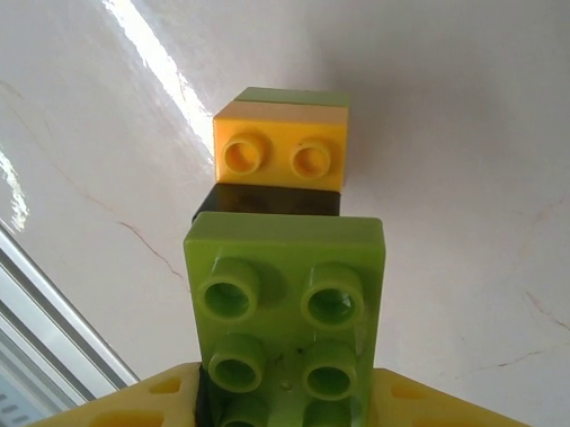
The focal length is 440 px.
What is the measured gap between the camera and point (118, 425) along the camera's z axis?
0.07 metres

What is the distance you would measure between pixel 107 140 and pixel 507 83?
0.16 meters

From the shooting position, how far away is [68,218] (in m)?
0.22

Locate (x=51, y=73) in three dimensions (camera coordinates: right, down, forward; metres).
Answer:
(-0.100, -0.059, 0.188)

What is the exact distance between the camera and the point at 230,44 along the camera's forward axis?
17.1 cm

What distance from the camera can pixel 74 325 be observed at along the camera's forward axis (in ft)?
0.84

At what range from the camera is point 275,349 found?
77 millimetres

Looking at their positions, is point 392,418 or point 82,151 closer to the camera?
point 392,418

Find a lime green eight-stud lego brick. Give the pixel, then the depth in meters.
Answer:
[285, 341], 0.076 meters

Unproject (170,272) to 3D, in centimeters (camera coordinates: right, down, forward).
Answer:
(-5.9, 3.0, 22.5)

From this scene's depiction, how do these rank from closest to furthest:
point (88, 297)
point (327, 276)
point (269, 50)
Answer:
point (327, 276) < point (269, 50) < point (88, 297)

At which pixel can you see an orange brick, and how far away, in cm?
(283, 151), 10.4 cm

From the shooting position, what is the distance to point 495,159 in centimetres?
17.4

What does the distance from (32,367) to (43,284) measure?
75mm

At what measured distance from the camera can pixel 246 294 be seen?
69mm

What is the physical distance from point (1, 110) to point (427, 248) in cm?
20.2

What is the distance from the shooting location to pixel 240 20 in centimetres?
16.7

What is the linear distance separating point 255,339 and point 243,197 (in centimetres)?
3.8

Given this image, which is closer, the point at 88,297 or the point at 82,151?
the point at 82,151
